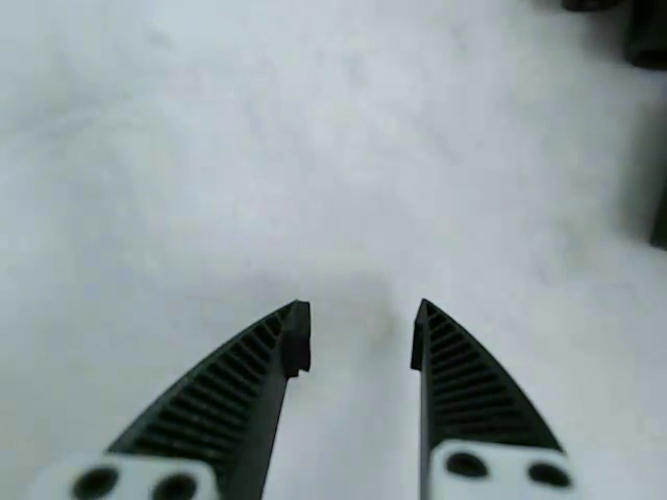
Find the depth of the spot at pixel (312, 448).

approx. 14.5cm

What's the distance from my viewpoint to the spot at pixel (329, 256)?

approx. 14.3cm

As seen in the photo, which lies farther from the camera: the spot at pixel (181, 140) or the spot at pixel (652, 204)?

the spot at pixel (181, 140)

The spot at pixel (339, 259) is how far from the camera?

approx. 14.2cm

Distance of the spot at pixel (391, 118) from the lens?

approx. 13.8cm

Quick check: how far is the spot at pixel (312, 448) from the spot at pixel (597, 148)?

approx. 12.0cm

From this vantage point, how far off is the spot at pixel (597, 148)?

approx. 12.9cm

